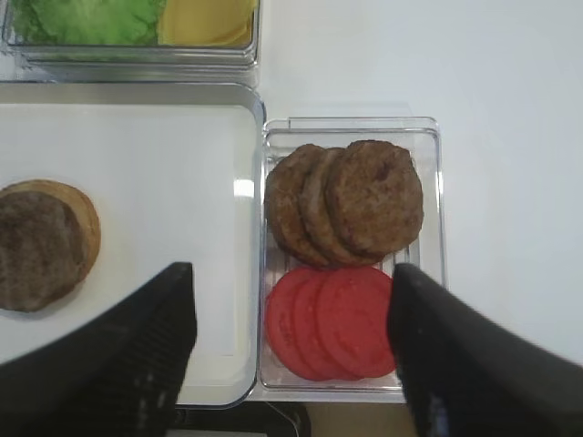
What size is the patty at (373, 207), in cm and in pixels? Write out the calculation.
Actual span: about 8.4 cm
Edge pixels: (371, 140), (376, 254)
Apparent span = sqrt((376 - 371)^2 + (254 - 140)^2) = 114 px
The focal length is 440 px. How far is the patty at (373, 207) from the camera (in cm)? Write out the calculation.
Distance = focal length * actual span / apparent span = 440 * 8.4 / 114 = 32.4 cm
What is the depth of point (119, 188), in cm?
38.1
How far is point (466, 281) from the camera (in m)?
0.36
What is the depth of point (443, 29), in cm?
40.1
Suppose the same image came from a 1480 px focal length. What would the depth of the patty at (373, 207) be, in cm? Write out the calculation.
Distance = focal length * actual span / apparent span = 1480 * 8.4 / 114 = 109.1 cm
